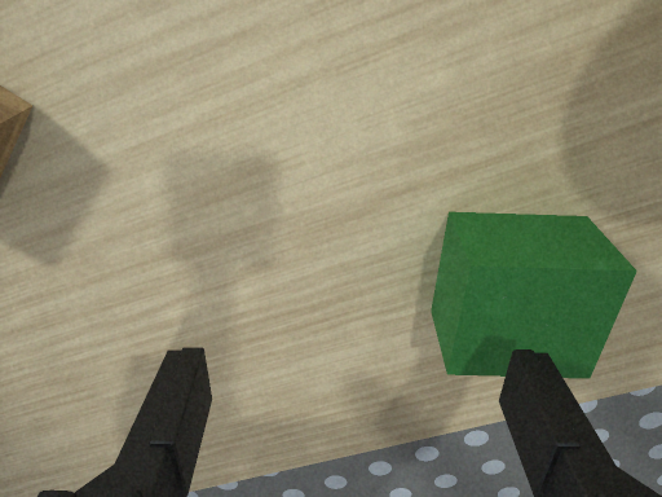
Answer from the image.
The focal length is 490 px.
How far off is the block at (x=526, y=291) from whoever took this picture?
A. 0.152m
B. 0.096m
A.
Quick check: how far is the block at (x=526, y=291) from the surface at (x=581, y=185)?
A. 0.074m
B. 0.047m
B.
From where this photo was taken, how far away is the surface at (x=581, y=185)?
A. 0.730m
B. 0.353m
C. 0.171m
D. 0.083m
C.
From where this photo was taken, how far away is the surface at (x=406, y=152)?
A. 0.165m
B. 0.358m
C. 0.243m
A.
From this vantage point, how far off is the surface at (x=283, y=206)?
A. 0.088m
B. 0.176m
B.
